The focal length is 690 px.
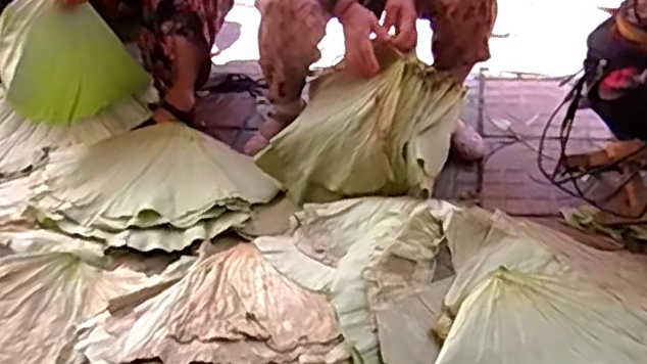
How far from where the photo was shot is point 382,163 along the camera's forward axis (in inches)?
53.98

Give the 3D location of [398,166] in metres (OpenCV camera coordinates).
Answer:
(0.149, -0.031, 1.367)

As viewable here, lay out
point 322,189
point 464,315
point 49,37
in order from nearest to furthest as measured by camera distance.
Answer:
point 464,315 < point 322,189 < point 49,37

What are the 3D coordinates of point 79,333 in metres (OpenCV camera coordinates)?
(-0.407, 0.252, 1.149)

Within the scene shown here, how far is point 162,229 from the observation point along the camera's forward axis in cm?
139.1

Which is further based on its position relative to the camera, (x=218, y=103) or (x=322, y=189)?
(x=218, y=103)

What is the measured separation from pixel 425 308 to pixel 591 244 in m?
0.44

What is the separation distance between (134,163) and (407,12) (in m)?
0.69

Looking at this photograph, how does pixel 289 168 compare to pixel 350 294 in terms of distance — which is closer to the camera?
pixel 350 294

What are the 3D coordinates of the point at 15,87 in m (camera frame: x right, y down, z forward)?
(-0.679, -0.208, 1.523)

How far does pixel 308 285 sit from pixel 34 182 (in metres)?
0.77

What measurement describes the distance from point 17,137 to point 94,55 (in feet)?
1.13

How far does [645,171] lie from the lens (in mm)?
1476

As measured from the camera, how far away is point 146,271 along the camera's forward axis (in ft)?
4.41

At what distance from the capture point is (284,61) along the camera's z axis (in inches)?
59.64

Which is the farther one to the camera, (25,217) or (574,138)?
(574,138)

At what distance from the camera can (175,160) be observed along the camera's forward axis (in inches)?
62.16

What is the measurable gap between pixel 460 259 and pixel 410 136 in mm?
303

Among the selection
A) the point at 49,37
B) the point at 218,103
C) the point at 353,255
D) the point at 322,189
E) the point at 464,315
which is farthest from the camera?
the point at 218,103

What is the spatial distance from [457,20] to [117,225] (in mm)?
830

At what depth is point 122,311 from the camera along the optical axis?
114.8 cm

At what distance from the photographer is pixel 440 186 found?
1574 millimetres

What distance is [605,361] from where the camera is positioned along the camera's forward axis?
40.88 inches
